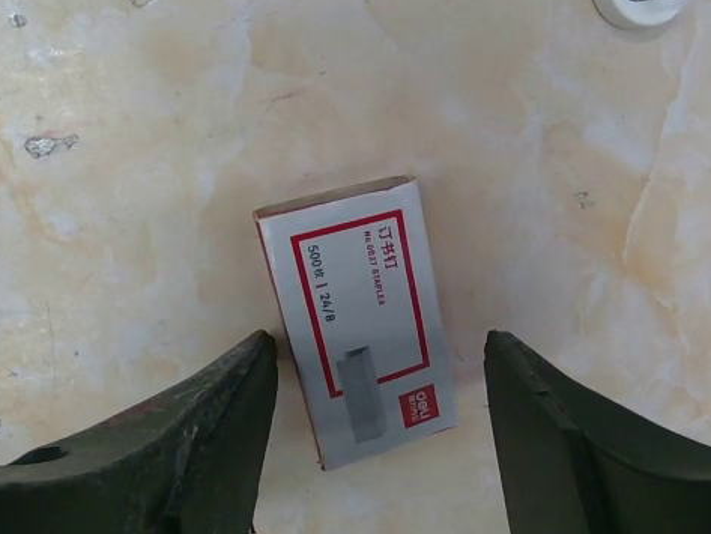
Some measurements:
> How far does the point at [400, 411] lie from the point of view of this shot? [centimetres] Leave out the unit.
15.3
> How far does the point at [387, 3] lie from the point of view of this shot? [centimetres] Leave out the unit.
13.7
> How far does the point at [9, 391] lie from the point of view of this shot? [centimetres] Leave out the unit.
14.4
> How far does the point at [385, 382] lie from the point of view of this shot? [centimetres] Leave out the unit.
15.0
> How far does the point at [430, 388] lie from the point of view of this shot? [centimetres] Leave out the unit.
15.3
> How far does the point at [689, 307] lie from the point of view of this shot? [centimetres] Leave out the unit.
18.0
